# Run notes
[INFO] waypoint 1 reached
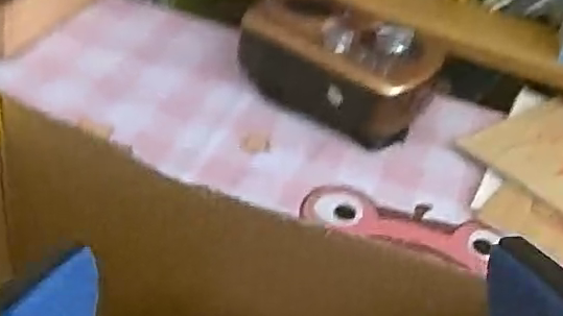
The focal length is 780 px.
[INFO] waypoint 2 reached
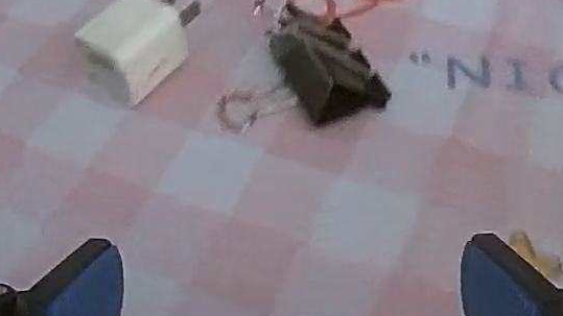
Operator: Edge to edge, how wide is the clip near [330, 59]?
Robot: 0.027 m
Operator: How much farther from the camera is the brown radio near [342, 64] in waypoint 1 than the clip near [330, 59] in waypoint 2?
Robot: 0.256 m
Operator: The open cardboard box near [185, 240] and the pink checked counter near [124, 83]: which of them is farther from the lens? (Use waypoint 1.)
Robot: the pink checked counter
